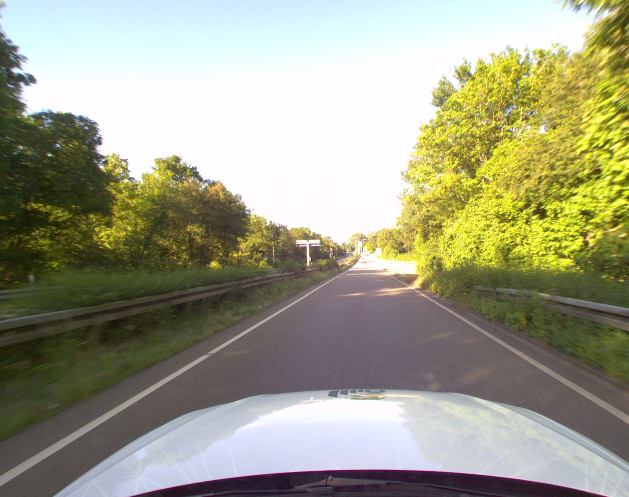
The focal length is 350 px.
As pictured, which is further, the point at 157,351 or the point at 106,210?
the point at 106,210

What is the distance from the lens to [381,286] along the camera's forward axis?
19.8 meters

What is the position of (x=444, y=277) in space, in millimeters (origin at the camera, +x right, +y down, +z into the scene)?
(5378, 1190, 13926)

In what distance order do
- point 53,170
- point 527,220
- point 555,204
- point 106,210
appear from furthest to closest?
point 106,210, point 53,170, point 527,220, point 555,204

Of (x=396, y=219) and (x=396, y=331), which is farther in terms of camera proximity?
(x=396, y=219)

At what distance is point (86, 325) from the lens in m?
5.49

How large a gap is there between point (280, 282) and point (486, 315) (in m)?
11.1

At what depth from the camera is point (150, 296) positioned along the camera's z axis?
712cm

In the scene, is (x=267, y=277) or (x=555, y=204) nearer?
(x=555, y=204)

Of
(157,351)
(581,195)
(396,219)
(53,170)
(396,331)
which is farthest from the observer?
(396,219)

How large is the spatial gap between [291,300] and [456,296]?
20.4 feet

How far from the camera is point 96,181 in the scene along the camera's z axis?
59.7 feet

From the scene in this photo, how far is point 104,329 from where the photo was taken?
6715mm

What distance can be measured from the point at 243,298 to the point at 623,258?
1035 centimetres

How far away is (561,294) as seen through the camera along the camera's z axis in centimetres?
608

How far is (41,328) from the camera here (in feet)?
16.0

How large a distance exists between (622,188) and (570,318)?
3.18 metres

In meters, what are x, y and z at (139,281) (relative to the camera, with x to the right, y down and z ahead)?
(-3.26, 0.63, 7.03)

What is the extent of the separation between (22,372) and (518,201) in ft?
42.7

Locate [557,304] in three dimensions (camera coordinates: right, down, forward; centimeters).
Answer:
(403, 92, 539)

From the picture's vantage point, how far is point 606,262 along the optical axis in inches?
281

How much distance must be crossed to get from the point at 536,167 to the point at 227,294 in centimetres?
1009

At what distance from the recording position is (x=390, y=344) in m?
6.23
